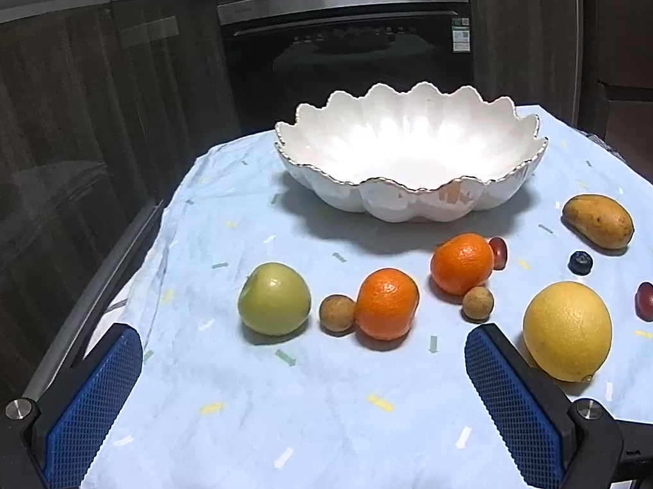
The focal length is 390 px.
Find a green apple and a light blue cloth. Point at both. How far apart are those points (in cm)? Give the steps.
Green apple: pixel (274, 303), depth ≈ 23.8 cm
Light blue cloth: pixel (245, 479), depth ≈ 16.8 cm
Difference in the image plane ≈ 8.2 cm
Depth difference = 23.8 − 16.8 = 7.0 cm
Distance = √(difference in the image plane² + depth difference²) = √(8.2² + 7.0²) = 10.8 cm
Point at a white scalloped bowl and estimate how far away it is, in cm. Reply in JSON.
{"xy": [420, 153], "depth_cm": 47.0}
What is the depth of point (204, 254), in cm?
34.9
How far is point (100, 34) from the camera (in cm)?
43.9
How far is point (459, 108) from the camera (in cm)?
47.0
